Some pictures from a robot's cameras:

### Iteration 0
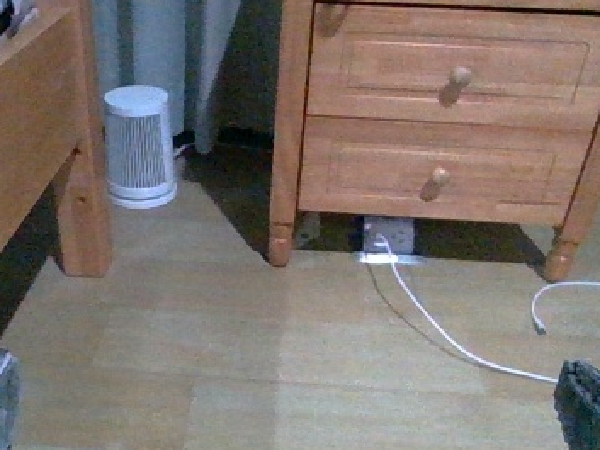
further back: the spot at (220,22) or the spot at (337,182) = the spot at (220,22)
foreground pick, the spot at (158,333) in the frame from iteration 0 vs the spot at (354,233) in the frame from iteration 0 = the spot at (158,333) in the frame from iteration 0

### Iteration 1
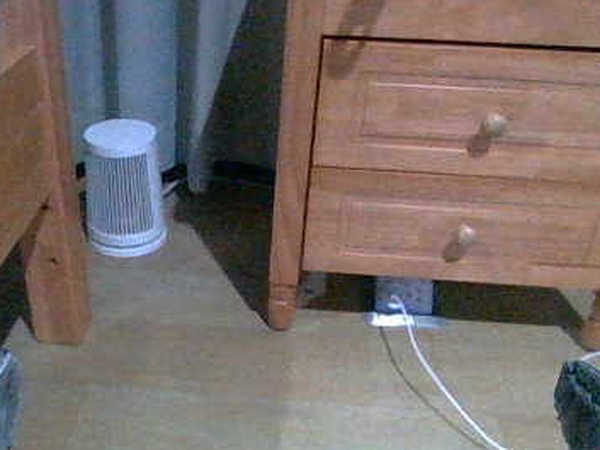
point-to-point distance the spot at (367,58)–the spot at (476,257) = 28.7cm
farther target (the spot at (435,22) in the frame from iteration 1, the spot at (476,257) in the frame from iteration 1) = the spot at (476,257) in the frame from iteration 1
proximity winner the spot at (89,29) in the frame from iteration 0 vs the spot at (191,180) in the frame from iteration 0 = the spot at (89,29) in the frame from iteration 0
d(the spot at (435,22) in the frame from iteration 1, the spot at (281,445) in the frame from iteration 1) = 48.5cm
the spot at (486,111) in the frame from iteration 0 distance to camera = 90.9cm
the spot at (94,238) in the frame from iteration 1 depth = 102.7cm
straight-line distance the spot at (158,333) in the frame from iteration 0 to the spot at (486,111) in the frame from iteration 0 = 51.9cm
